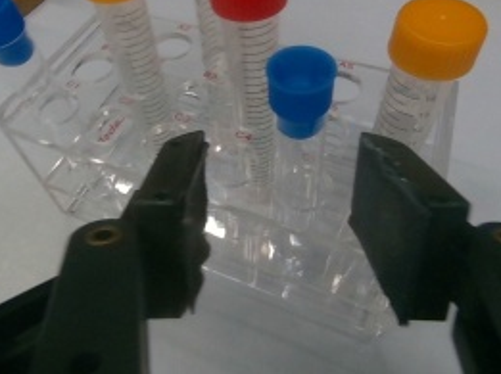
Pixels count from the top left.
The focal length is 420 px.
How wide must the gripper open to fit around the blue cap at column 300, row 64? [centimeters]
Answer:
About 1.4 cm
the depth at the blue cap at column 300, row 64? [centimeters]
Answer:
About 9.8 cm
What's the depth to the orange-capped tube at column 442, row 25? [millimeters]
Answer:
About 97 mm
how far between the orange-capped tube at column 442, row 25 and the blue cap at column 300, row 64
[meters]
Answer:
About 0.034 m
